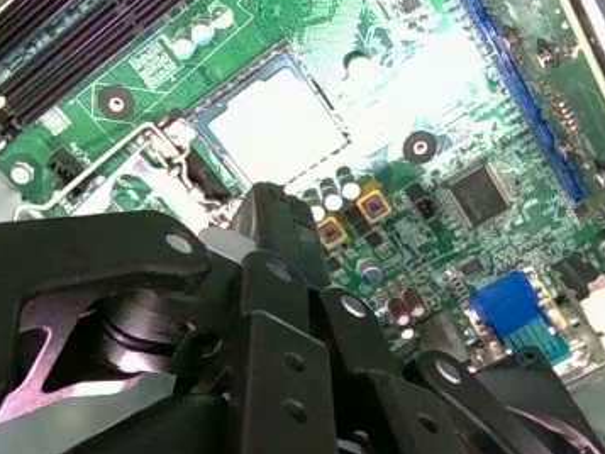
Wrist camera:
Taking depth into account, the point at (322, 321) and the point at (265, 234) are 3.0 cm apart.
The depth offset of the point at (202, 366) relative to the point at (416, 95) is -12.9 cm.
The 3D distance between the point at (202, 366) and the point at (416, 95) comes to 15.5 cm.
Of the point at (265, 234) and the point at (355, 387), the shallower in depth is the point at (355, 387).
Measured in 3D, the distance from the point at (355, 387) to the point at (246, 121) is 14.0 cm.
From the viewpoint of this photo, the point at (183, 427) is 8.0 cm away.
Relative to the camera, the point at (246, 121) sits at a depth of 22.7 cm.
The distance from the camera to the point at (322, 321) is 12.0 cm.
